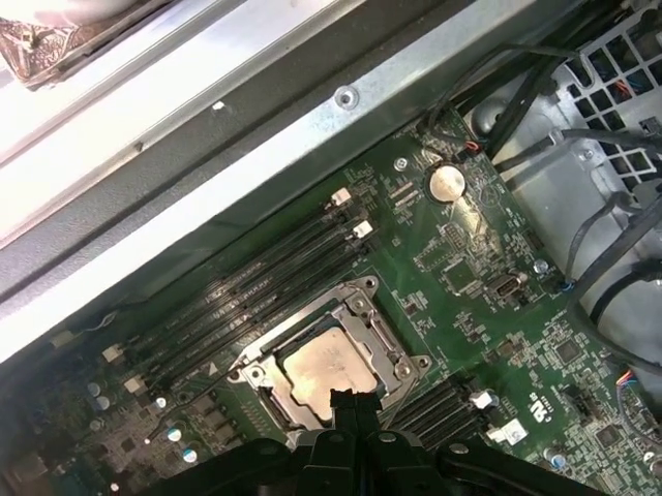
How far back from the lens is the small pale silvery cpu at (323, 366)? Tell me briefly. Close to 23.2 cm.
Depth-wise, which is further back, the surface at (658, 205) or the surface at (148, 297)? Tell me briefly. My answer is the surface at (148, 297).
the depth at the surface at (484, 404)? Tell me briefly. Its depth is about 22.5 cm.
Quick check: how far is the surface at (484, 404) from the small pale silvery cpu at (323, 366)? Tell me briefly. Straight line: 9.2 cm.
